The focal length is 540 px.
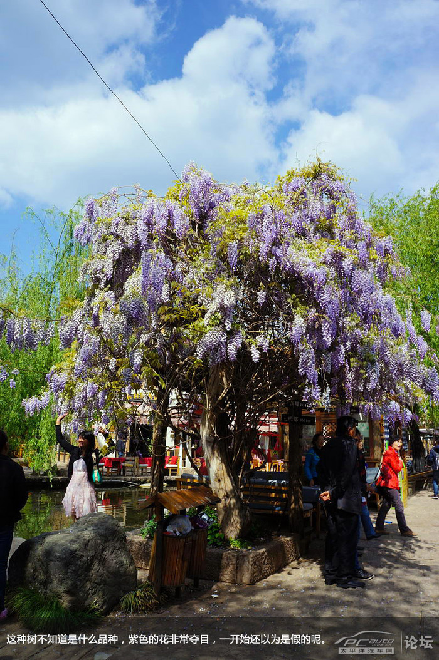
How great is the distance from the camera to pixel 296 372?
7.04 metres

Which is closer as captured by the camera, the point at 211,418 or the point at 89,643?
the point at 89,643

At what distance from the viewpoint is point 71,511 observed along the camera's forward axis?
7.36 meters

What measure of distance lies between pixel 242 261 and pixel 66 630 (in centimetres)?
430

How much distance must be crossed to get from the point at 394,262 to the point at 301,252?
1812 mm

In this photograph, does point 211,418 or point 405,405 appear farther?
point 405,405

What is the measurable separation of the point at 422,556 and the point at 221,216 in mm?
5569

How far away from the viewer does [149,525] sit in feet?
23.3

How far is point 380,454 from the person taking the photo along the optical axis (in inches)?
593

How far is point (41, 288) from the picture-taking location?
17.1m

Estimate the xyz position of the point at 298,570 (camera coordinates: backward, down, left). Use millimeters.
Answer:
(-6988, 3117, -1026)

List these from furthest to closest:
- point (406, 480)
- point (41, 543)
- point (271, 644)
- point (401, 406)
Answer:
point (406, 480) > point (401, 406) > point (41, 543) > point (271, 644)

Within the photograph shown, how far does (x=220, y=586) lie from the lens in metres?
6.21

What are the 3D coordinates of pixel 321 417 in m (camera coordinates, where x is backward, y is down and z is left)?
(-15.48, 2.50, -2.92)

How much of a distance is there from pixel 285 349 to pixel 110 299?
2.27m

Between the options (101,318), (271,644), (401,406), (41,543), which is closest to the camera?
(271,644)

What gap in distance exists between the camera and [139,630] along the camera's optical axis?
190 inches

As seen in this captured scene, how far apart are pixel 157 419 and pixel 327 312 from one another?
103 inches

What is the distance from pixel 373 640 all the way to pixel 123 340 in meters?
4.12

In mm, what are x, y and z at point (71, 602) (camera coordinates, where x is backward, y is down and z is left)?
(-5043, 2548, 1378)

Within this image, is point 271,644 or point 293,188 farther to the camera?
point 293,188

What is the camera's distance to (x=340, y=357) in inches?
255

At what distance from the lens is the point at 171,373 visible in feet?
23.2
